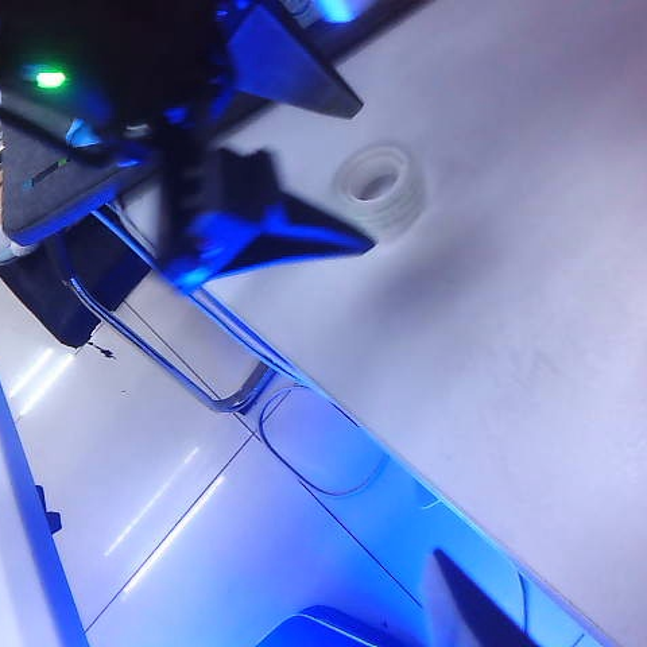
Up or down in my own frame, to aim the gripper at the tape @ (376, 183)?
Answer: down
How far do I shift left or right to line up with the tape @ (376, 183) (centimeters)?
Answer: right 7.4 cm
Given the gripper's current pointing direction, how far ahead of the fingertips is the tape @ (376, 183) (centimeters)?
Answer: 25.9 cm
